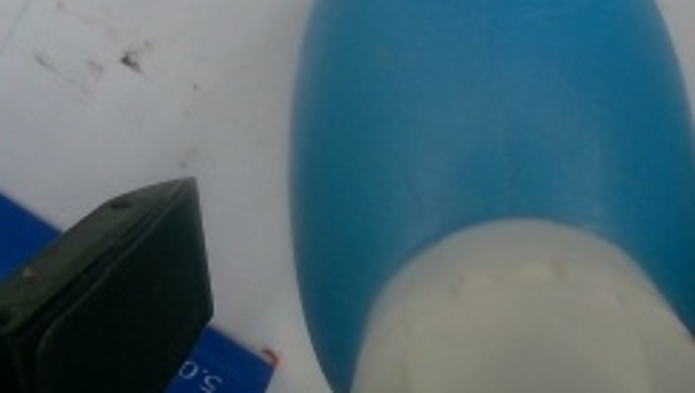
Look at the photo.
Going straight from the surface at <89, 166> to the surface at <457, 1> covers 0.22 metres.
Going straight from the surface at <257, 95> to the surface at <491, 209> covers 0.19 metres.
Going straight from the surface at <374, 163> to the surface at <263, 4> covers 0.17 metres.
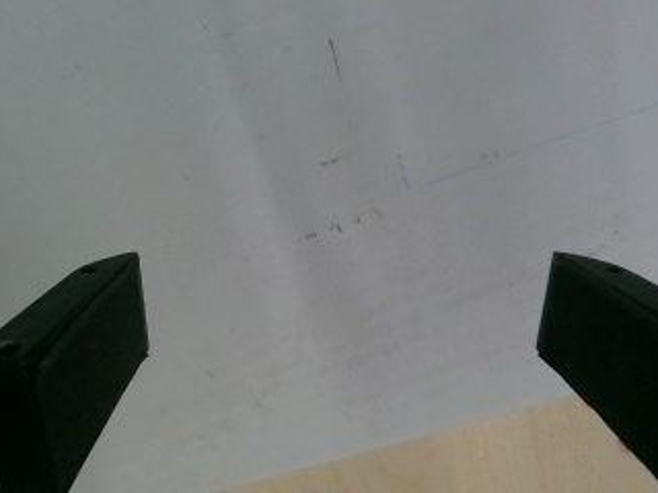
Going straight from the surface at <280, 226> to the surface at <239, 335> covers 0.06 metres.
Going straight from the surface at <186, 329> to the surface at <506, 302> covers 0.15 metres.
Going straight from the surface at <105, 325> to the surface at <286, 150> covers 0.12 metres.
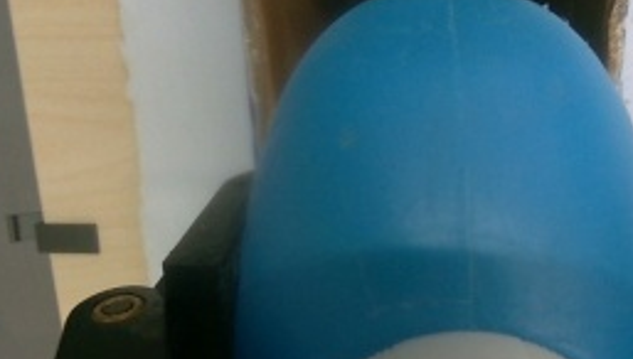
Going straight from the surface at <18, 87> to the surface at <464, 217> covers 1.17 metres.
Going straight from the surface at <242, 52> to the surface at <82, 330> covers 0.27 metres.
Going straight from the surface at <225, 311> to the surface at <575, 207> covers 0.05 metres.
